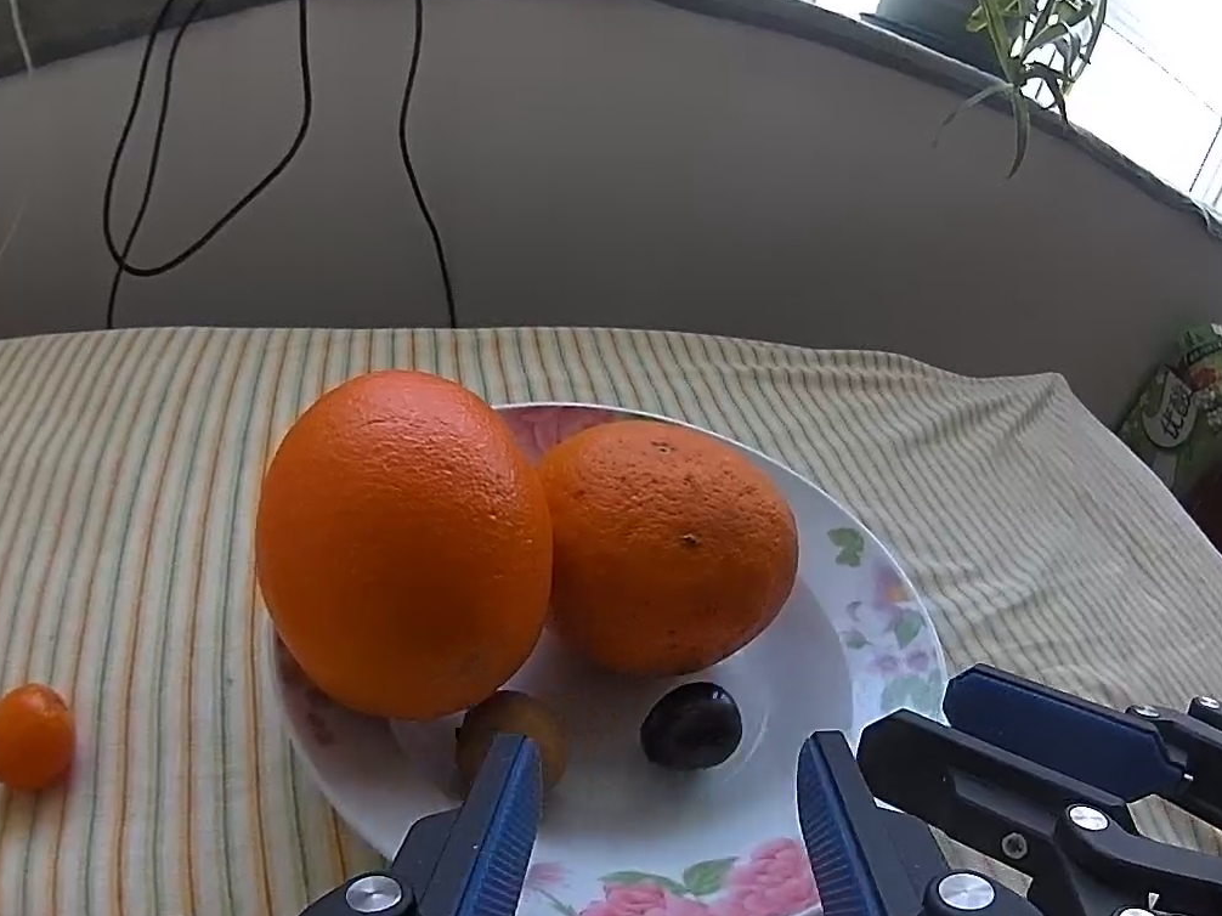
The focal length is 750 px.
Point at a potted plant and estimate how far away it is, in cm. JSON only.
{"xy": [990, 5], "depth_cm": 33.7}
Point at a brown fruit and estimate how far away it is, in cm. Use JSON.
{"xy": [504, 713], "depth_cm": 16.1}
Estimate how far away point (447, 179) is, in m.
0.396
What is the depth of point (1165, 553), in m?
0.353
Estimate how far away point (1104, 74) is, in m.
1.186
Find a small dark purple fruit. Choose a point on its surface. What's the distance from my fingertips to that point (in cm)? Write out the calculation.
Where the fingertips would meet: pixel (667, 753), depth ≈ 13.1 cm
Small dark purple fruit: pixel (694, 729), depth ≈ 17.8 cm
Forward = object depth − fingertip depth = 17.8 − 13.1 = 4.7 cm
Right of the fingertips ≈ 0.6 cm
Down from the fingertips ≈ 0.7 cm
Straight-line distance = √(forward² + right² + down²) = √(4.7² + 0.6² + 0.7²) = 4.8 cm
